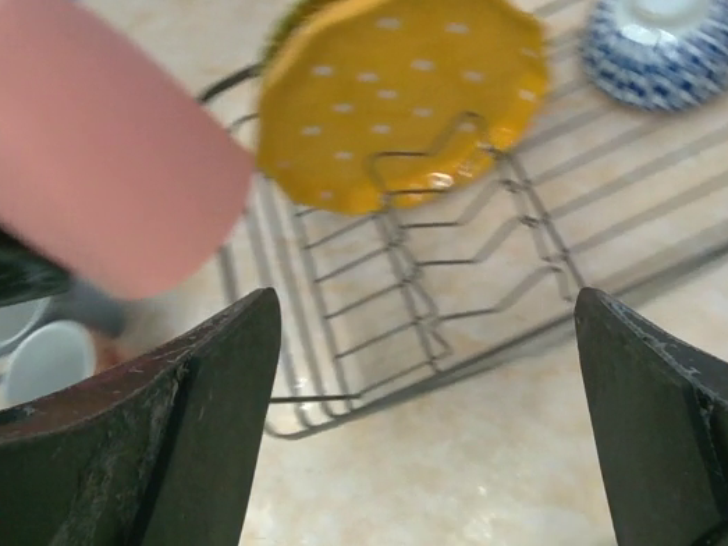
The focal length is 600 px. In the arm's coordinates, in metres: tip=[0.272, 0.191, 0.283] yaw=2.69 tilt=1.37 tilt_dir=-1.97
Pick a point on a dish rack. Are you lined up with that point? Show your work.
Dish rack: at (429, 289)
Going straight down, the gripper lands at: (534, 444)
Error right in the picture ~ -0.068 m
Error up in the picture ~ 0.109 m
Picture right, in the arm's axes = (cos(yaw), sin(yaw)) = (cos(2.69), sin(2.69)) = (-0.900, 0.436)
Picture up, in the arm's axes = (-sin(yaw), cos(yaw)) = (-0.436, -0.900)
Move = error right * picture right + error up * picture up = -0.068 * (-0.900, 0.436) + 0.109 * (-0.436, -0.900) = (0.014, -0.128) m
Target = tip + move = (0.272, 0.191) + (0.014, -0.128) = (0.286, 0.063) m
Length of the move = sqrt(0.014**2 + (-0.128)**2) = 0.129 m
Lined up (within 0.02 m)? 0.129 >= 0.02, so no
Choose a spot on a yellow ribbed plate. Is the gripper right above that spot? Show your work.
Yellow ribbed plate: at (416, 55)
Going straight down, the gripper lands at: (534, 444)
Error right in the picture ~ -0.041 m
Error up in the picture ~ 0.198 m
Picture right, in the arm's axes = (cos(yaw), sin(yaw)) = (cos(2.69), sin(2.69)) = (-0.900, 0.436)
Picture up, in the arm's axes = (-sin(yaw), cos(yaw)) = (-0.436, -0.900)
Move = error right * picture right + error up * picture up = -0.041 * (-0.900, 0.436) + 0.198 * (-0.436, -0.900) = (-0.049, -0.196) m
Target = tip + move = (0.272, 0.191) + (-0.049, -0.196) = (0.223, -0.005) m
Length of the move = sqrt((-0.049)**2 + (-0.196)**2) = 0.202 m
Lined up (within 0.02 m)? 0.202 >= 0.02, so no
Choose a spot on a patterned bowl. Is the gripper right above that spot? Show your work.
Patterned bowl: at (663, 36)
Going straight down, the gripper lands at: (534, 444)
Error right in the picture ~ 0.112 m
Error up in the picture ~ 0.242 m
Picture right, in the arm's axes = (cos(yaw), sin(yaw)) = (cos(2.69), sin(2.69)) = (-0.900, 0.436)
Picture up, in the arm's axes = (-sin(yaw), cos(yaw)) = (-0.436, -0.900)
Move = error right * picture right + error up * picture up = 0.112 * (-0.900, 0.436) + 0.242 * (-0.436, -0.900) = (-0.206, -0.169) m
Target = tip + move = (0.272, 0.191) + (-0.206, -0.169) = (0.066, 0.022) m
Length of the move = sqrt((-0.206)**2 + (-0.169)**2) = 0.266 m
Lined up (within 0.02 m)? 0.266 >= 0.02, so no
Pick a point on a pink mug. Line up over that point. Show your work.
Pink mug: at (28, 106)
Going straight down, the gripper lands at: (534, 444)
Error right in the picture ~ -0.117 m
Error up in the picture ~ 0.061 m
Picture right, in the arm's axes = (cos(yaw), sin(yaw)) = (cos(2.69), sin(2.69)) = (-0.900, 0.436)
Picture up, in the arm's axes = (-sin(yaw), cos(yaw)) = (-0.436, -0.900)
Move = error right * picture right + error up * picture up = -0.117 * (-0.900, 0.436) + 0.061 * (-0.436, -0.900) = (0.079, -0.106) m
Target = tip + move = (0.272, 0.191) + (0.079, -0.106) = (0.351, 0.085) m
Length of the move = sqrt(0.079**2 + (-0.106)**2) = 0.132 m
Already lined up (within 0.02 m)? 0.132 >= 0.02, so no
